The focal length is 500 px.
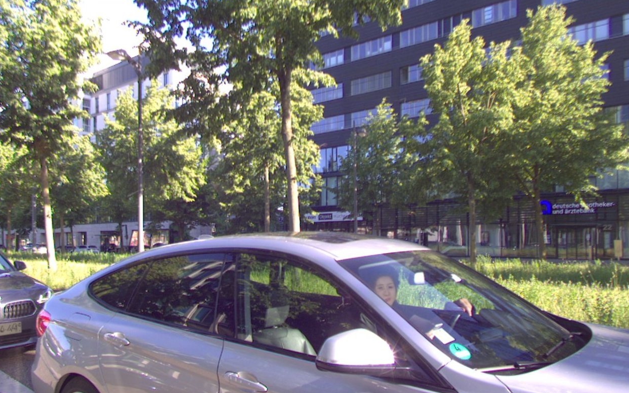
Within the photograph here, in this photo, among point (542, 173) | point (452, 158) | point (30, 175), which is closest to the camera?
point (452, 158)

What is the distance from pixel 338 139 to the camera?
52204 mm

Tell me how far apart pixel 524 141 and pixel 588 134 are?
31.5 feet

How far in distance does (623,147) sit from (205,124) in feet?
86.0

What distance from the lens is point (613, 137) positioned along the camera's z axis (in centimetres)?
2960

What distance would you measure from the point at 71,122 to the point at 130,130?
17.9m

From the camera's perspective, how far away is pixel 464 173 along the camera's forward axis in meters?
19.6

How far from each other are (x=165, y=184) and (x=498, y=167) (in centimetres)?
1900

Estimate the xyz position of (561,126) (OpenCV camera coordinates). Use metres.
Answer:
(11.99, -3.29, 26.76)

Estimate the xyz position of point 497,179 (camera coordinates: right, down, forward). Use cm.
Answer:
(976, -82, 2879)

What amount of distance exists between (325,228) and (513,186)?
2763cm

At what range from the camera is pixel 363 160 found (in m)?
32.2

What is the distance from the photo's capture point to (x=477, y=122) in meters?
18.5

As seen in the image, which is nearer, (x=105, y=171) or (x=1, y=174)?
(x=105, y=171)

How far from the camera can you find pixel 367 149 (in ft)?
113

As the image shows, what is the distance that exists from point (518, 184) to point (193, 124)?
22.8 metres

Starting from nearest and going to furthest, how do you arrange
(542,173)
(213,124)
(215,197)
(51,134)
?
(213,124)
(51,134)
(542,173)
(215,197)

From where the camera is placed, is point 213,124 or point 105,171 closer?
point 213,124

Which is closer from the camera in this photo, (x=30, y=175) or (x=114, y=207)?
(x=30, y=175)

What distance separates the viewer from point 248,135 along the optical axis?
25.7 meters

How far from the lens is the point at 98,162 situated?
30490 mm

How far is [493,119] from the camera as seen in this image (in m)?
18.3

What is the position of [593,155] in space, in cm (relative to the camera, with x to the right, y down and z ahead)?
(1352, -188, 2681)
